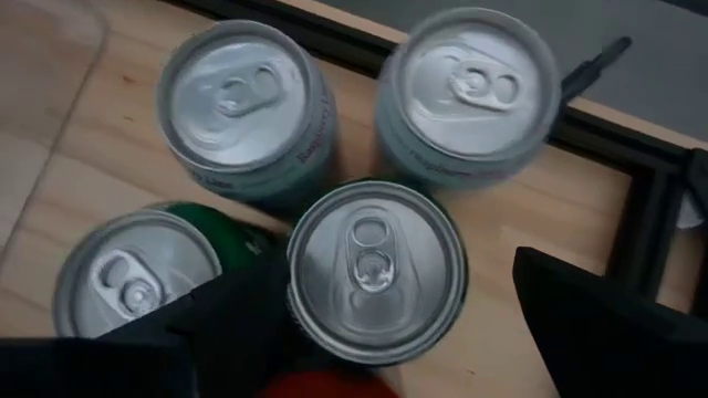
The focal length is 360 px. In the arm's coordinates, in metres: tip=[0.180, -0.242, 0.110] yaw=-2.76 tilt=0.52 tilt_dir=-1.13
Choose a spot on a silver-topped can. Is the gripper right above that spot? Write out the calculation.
Silver-topped can: at (376, 271)
Spot straight below the gripper: (392, 262)
Offset right in the image ≈ -0.004 m
Offset up in the image ≈ -0.003 m
Image right, in the arm's axes = (cos(yaw), sin(yaw)) = (cos(-2.76), sin(-2.76)) = (-0.928, -0.372)
Image up, in the arm's axes = (-sin(yaw), cos(yaw)) = (0.372, -0.928)
Move = offset right * image right + offset up * image up = -0.004 * (-0.928, -0.372) + (-0.003) * (0.372, -0.928) = (0.003, 0.004) m
Goal = tip + move = (0.180, -0.242) + (0.003, 0.004) = (0.183, -0.238) m
Length of the move = sqrt(0.003^2 + 0.004^2) = 0.005 m
Lined up (within 0.02 m)? 0.005 < 0.02, so yes
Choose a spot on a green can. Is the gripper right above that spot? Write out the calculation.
Green can: at (144, 282)
Spot straight below the gripper: (392, 262)
Offset right in the image ≈ -0.075 m
Offset up in the image ≈ -0.007 m
Image right, in the arm's axes = (cos(yaw), sin(yaw)) = (cos(-2.76), sin(-2.76)) = (-0.928, -0.372)
Image up, in the arm's axes = (-sin(yaw), cos(yaw)) = (0.372, -0.928)
Move = offset right * image right + offset up * image up = -0.075 * (-0.928, -0.372) + (-0.007) * (0.372, -0.928) = (0.067, 0.034) m
Goal = tip + move = (0.180, -0.242) + (0.067, 0.034) = (0.247, -0.208) m
Length of the move = sqrt(0.067^2 + 0.034^2) = 0.075 m
Lined up (within 0.02 m)? 0.075 >= 0.02, so no
